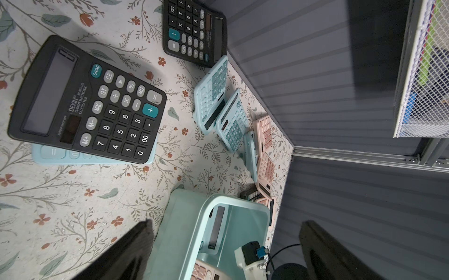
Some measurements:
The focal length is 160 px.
in gripper frame, up/down to the black calculator (cm)? Write numbers in words.

up: four centimetres

How far forward of the tool tip is the black calculator, along the tool axis (cm)? Write numbers in words.

fourteen centimetres

